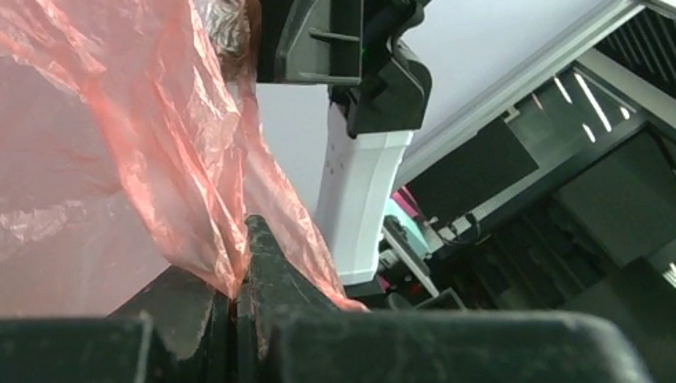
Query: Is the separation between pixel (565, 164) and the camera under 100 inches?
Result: No.
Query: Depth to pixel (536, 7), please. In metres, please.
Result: Maybe 0.846 metres.
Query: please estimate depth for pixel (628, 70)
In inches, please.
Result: Pixel (628, 70) sits about 187.4 inches away.
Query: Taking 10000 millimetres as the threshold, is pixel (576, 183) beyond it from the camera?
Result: No.
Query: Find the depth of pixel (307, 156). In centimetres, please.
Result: Looks like 88.3 centimetres.
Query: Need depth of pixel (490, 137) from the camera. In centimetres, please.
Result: It's 105.8 centimetres away.
